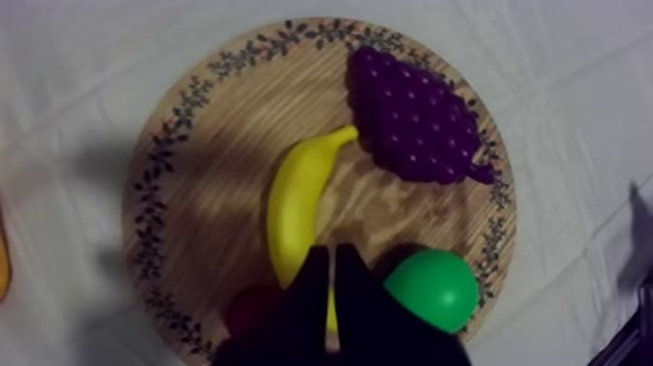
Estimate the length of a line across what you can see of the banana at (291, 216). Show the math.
Physical size ≈ 10.3 cm
Opposite edges: (273, 265), (324, 135)
Apparent size = √((324 - 273)² + (265 - 135)²) = 140 px
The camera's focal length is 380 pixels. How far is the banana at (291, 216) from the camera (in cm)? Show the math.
Depth = focal length · physical size / apparent size = 380 · 10.3 / 140 = 28.0 cm
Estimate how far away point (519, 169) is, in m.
0.327
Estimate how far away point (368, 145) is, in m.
0.300
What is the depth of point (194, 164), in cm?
27.3
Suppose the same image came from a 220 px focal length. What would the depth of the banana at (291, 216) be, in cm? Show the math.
Depth = focal length · physical size / apparent size = 220 · 10.3 / 140 = 16.2 cm
